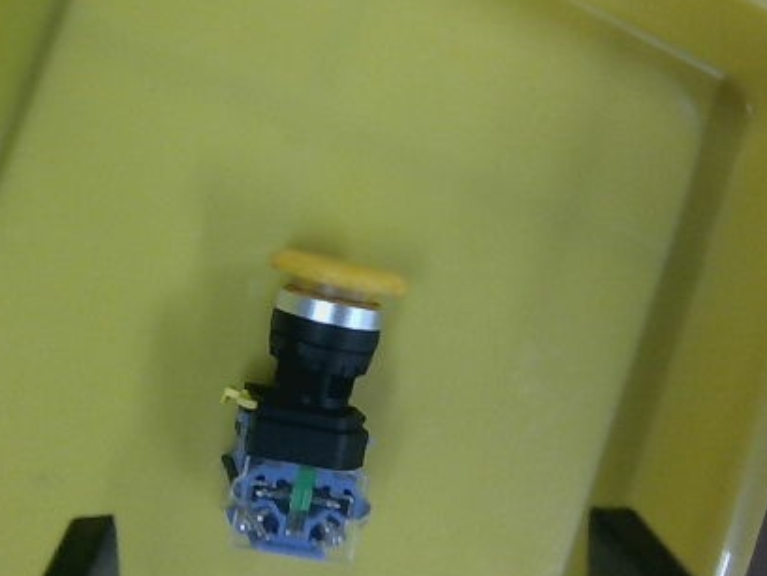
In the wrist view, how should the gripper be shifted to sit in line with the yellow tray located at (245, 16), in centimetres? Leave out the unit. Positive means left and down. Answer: +2.3, -10.6
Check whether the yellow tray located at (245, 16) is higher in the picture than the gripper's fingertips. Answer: yes
